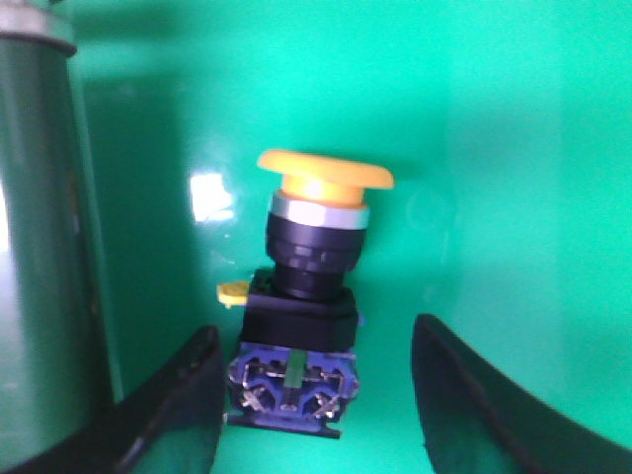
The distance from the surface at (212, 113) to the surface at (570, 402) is 15.8 cm.
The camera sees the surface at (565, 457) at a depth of 6.2 cm.
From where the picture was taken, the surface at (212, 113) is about 15.2 cm away.
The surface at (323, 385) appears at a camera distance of 13.1 cm.
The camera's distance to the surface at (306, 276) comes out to 12.9 cm.
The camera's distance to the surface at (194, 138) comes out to 15.2 cm.
